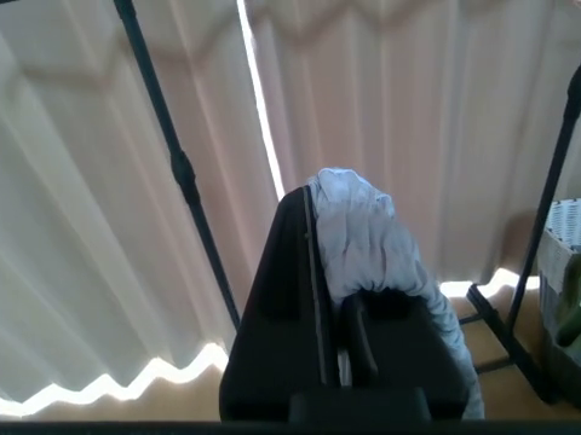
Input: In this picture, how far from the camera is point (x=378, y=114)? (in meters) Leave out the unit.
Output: 0.895
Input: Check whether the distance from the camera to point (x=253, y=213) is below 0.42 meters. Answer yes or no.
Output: no
